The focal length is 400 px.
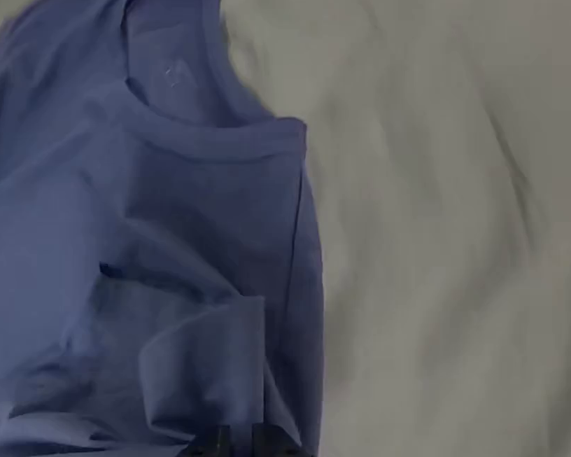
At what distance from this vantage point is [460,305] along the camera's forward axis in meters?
0.163

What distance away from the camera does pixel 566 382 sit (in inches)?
5.47

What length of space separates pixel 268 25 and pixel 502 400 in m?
0.248

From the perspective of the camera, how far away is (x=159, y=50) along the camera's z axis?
10.08 inches

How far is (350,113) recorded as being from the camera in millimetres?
206

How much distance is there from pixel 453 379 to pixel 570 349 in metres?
0.058

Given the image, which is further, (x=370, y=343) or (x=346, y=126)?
(x=346, y=126)

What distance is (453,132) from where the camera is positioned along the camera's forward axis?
0.189 metres

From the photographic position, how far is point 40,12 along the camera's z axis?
307mm

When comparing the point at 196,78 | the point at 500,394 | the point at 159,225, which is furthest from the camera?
the point at 196,78

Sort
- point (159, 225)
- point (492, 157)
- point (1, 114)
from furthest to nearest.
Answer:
point (1, 114) > point (159, 225) > point (492, 157)

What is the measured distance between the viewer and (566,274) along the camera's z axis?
0.507ft

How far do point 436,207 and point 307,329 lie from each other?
0.271 ft

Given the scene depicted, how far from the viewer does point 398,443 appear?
149mm

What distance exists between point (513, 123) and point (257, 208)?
0.465 feet

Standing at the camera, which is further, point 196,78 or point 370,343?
point 196,78

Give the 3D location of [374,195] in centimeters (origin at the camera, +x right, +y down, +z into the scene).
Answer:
(4.3, -1.6, 18.8)

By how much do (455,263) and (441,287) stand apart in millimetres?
13

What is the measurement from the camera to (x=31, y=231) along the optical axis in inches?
9.21

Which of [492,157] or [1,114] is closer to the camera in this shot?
[492,157]

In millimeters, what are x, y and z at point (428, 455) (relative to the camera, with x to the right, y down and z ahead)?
(63, 94, 144)

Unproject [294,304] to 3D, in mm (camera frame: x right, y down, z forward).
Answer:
(4, 34, 176)

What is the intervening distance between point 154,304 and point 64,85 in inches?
8.17
